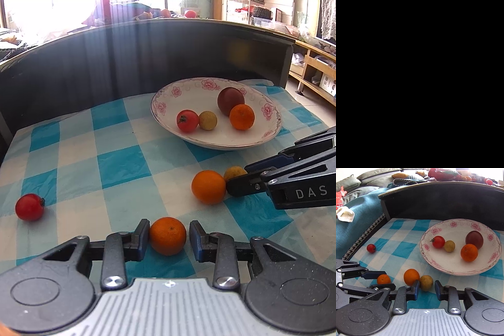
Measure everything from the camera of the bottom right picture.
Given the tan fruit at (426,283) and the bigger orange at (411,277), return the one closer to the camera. the tan fruit
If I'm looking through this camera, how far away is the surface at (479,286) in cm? 13.4 cm
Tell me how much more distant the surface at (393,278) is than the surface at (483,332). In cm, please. 16.9 cm
